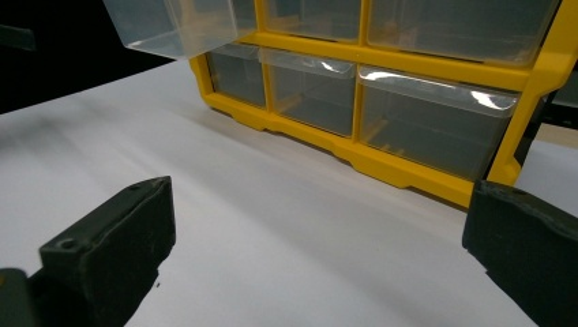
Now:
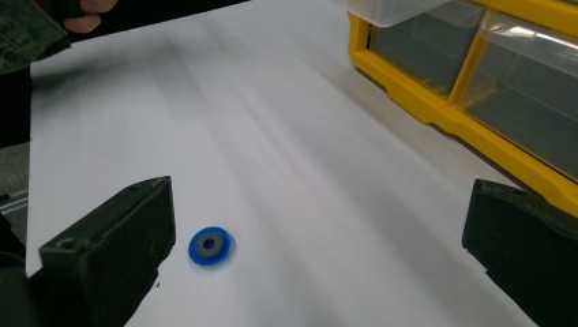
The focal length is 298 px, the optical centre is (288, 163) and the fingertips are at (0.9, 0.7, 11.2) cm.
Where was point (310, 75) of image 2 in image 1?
[174, 119]
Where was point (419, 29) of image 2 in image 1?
[250, 73]
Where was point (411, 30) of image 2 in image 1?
[244, 75]
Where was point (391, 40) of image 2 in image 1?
[232, 83]
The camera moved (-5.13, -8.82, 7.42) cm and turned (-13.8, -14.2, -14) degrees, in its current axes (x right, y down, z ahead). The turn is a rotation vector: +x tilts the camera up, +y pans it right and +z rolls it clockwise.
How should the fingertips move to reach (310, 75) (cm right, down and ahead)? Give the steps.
Same point in image 1: (174, 119)
Lens distortion: small
Corrected for the turn = (174, 119) rotated by (13.8, 14.2, 14) degrees = (270, 28)
Shift in y = 28 − 75 = -47 px
Pixels from centre = 28 − 163 = -135 px
Depth = (focal length × move down − pixels from centre × move ahead) ÷ shift = (298 × (-8.82) − (-135) × 7.42) ÷ (-47) = (-2628.36 − (-1001.7)) ÷ (-47) = -1626.66 ÷ (-47) = 34.6 cm
Right of the camera = (x − centre x) × depth ÷ focal length = (310 − 288) × 34.6 ÷ 298 = 2.6 cm
Down from the camera = (y − centre y) × depth ÷ focal length = (75 − 163) × 34.6 ÷ 298 = -10.2 cm
Offset = (right, down, depth) − fingertips = (2.6, -10.2, 34.6) − (0.9, 0.7, 11.2) = (1.7, -10.9, 23.4) cm
Would closing now pinch that exact spot? no
